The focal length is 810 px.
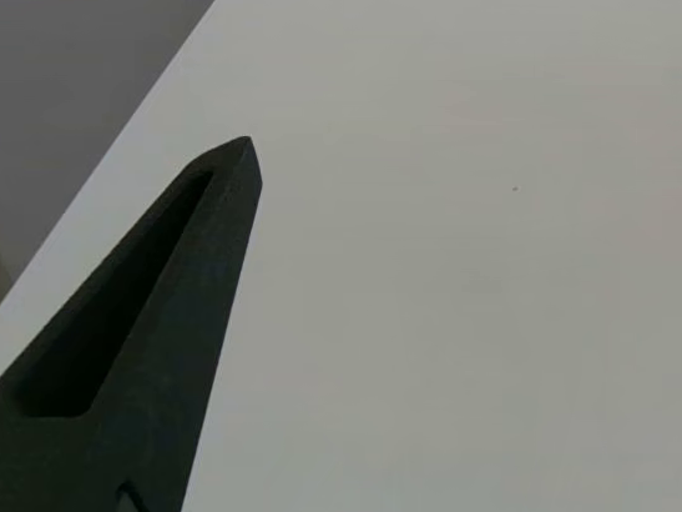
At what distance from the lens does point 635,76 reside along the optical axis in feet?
1.71

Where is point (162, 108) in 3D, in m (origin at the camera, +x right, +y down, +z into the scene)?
(-0.106, -0.091, 0.520)

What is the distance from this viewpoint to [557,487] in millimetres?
313

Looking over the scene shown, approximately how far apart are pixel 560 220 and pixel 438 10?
24.8 cm

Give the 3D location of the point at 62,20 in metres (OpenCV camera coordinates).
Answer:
(-0.262, -0.229, 0.831)

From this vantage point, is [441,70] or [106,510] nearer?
[106,510]

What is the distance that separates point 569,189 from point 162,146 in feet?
0.77

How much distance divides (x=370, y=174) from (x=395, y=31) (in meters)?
0.16

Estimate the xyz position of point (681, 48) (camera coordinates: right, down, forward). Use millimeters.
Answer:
(248, -152, 546)

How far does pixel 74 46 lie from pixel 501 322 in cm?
62.7

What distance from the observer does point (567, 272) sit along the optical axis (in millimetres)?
395

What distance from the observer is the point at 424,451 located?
0.33m

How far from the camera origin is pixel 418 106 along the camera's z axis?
0.51m

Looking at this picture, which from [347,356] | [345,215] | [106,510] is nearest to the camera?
[106,510]

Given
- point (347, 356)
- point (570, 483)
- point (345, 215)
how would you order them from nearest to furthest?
point (570, 483), point (347, 356), point (345, 215)

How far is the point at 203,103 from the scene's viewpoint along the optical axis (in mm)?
523

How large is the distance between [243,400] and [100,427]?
0.28 m

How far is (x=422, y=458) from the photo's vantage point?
1.080 feet

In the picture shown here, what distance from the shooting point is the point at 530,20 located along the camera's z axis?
1.911 ft

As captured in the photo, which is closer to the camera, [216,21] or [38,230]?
[216,21]

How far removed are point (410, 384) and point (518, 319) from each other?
2.42 inches

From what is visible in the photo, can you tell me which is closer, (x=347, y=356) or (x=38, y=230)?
(x=347, y=356)

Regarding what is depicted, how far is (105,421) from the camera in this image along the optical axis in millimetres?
80
